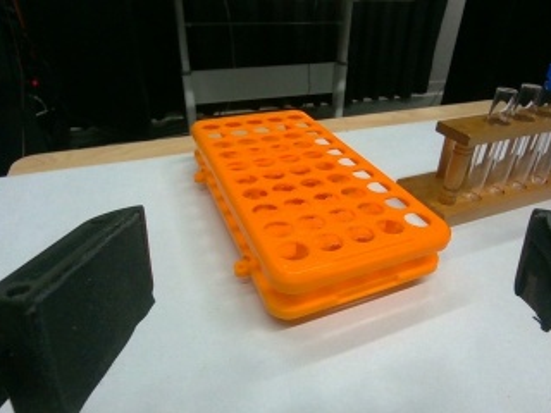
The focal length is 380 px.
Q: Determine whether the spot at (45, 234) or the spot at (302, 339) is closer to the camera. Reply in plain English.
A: Going with the spot at (302, 339).
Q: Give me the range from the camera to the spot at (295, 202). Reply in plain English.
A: Roughly 10.4 inches.
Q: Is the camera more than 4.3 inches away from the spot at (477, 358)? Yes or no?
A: yes
